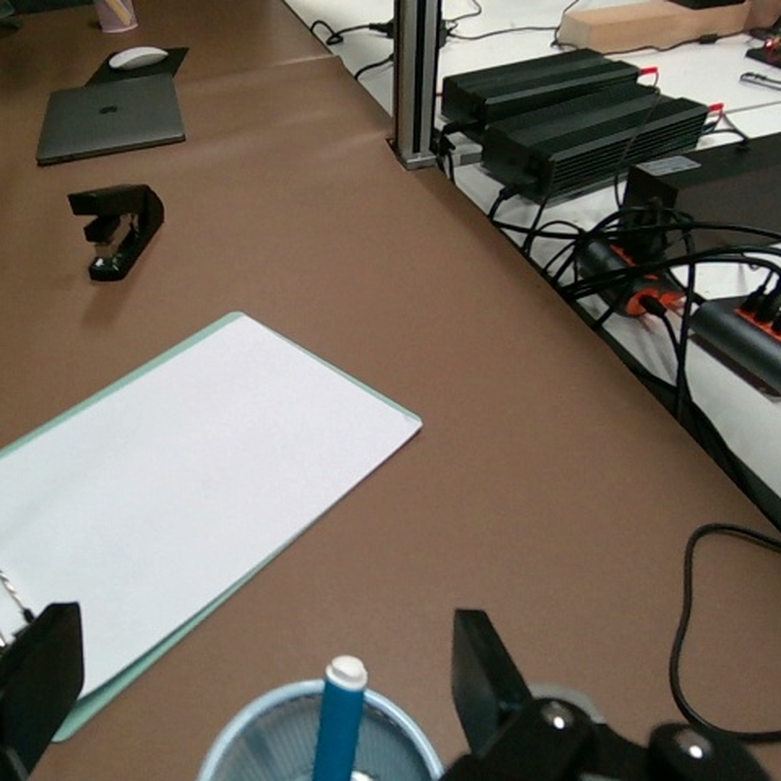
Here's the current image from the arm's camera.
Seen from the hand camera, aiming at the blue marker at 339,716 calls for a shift down.
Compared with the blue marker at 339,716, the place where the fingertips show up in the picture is higher.
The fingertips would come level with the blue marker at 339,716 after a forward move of 1.9 inches.
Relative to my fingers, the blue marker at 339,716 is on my right.
